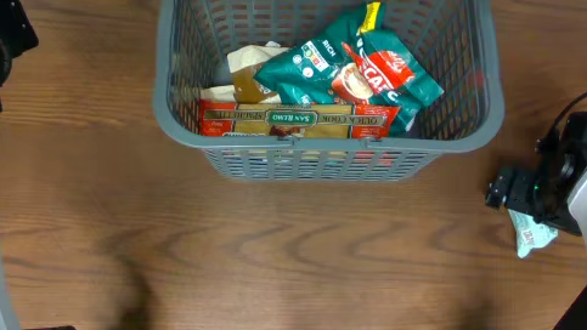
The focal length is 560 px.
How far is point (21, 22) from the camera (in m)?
0.52
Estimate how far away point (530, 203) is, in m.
0.79
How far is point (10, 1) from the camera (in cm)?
51.3
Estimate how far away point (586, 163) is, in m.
0.61
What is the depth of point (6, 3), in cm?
51.1
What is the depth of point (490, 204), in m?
0.83
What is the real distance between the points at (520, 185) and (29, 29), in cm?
66.8
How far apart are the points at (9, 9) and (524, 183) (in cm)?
69.3
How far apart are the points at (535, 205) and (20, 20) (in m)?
0.68
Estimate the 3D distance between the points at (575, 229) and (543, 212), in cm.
6.0
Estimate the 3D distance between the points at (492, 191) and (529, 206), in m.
0.06
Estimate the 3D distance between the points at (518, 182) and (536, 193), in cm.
5.1
